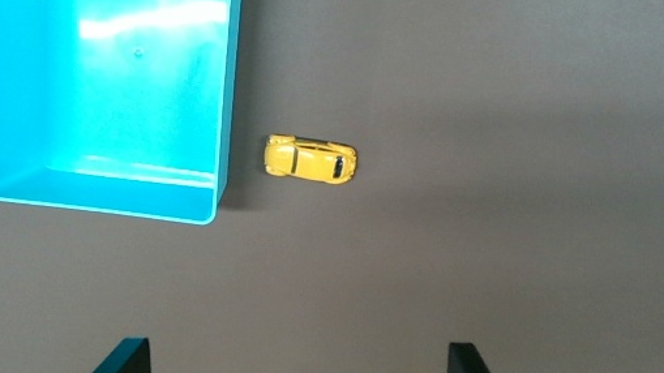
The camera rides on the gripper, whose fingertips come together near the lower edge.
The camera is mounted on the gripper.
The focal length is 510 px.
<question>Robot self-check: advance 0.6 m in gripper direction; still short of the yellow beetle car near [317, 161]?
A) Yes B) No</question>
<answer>B</answer>
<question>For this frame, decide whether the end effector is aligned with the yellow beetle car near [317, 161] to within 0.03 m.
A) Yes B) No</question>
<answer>B</answer>
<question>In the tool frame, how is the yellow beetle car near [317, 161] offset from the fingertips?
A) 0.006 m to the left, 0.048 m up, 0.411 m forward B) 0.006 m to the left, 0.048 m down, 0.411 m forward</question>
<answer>A</answer>
